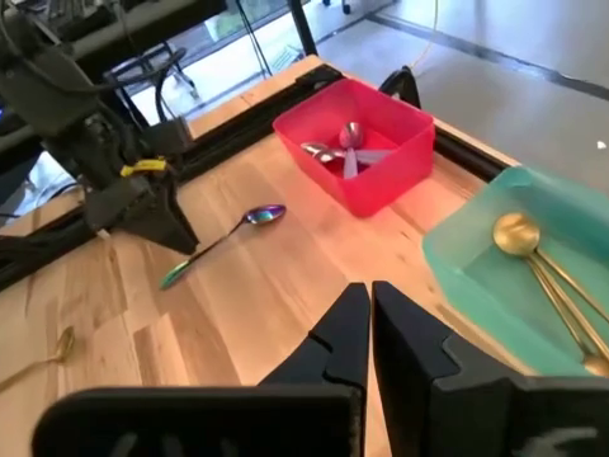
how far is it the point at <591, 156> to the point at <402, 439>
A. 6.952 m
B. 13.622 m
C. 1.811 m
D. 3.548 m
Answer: C. 1.811 m
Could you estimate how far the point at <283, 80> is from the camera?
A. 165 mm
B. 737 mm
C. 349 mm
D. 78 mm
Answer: B. 737 mm
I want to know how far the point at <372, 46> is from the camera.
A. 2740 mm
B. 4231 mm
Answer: A. 2740 mm
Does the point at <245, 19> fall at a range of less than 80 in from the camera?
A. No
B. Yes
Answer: A. No
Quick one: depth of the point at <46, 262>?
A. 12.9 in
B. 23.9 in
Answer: B. 23.9 in
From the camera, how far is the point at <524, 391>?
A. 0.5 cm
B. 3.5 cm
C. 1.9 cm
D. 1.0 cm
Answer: B. 3.5 cm
